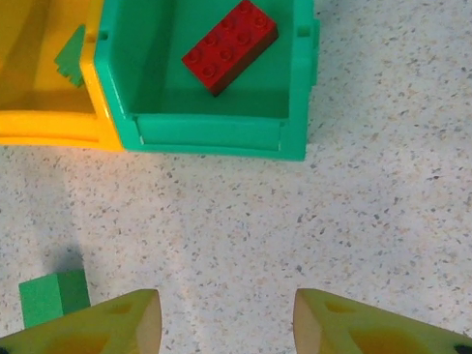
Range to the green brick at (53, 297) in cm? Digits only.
25.1
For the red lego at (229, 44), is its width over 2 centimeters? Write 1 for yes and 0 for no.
1
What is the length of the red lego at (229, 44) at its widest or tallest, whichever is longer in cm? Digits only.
6.3
